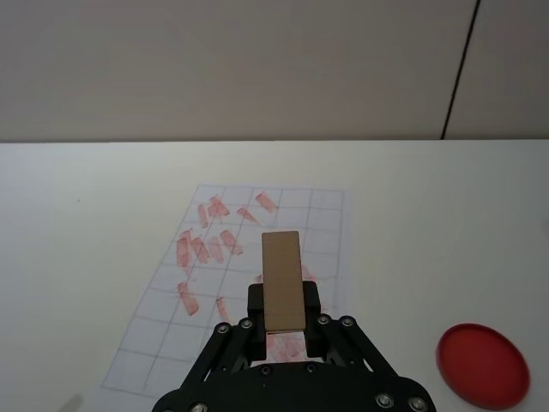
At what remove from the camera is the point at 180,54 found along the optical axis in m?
0.453

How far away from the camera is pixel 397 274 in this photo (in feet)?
1.115

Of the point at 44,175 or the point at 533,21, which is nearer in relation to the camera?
the point at 533,21

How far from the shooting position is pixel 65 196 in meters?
0.480

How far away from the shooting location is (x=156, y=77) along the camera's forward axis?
48.3 cm

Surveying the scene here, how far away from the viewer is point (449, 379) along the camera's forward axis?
10.38 inches

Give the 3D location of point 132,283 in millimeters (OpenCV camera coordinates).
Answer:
(-154, 85, 367)

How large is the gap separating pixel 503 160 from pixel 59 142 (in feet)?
2.272

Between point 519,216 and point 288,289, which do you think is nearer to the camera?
point 288,289

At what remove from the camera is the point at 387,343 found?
0.965 feet

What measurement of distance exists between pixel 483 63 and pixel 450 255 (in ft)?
0.777

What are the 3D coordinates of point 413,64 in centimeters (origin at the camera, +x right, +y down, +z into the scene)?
(17.2, -17.4, 41.3)

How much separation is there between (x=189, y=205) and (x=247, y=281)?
142mm

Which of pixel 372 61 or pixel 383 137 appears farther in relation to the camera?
pixel 383 137

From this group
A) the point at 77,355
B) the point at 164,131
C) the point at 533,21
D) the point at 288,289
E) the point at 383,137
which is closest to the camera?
the point at 288,289

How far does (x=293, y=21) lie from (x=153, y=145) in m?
0.285

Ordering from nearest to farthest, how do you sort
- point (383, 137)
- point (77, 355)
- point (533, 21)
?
point (77, 355), point (533, 21), point (383, 137)

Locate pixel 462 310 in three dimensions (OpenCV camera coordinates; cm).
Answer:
(17.3, 9.5, 30.7)

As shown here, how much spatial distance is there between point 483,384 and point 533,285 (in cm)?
11.9

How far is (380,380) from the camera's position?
0.117 m

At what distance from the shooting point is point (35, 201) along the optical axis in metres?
0.483

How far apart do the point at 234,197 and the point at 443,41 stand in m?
0.310

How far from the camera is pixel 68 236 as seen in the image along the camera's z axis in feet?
1.401
